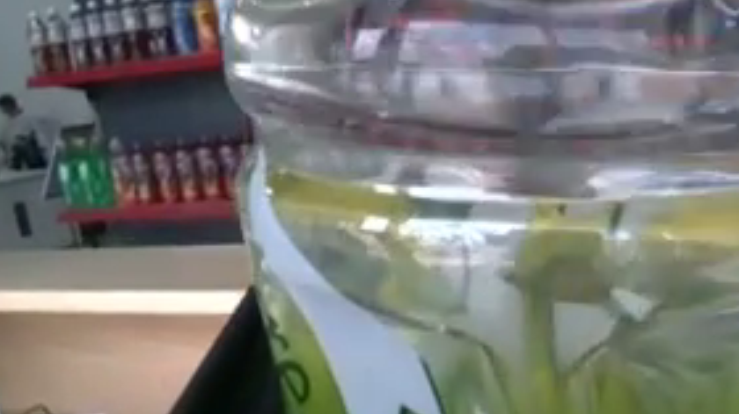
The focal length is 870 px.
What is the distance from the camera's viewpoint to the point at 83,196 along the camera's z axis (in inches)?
96.84

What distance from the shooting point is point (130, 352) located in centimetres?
76.3

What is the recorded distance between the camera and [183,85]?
2514mm

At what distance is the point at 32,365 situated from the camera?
33.15 inches
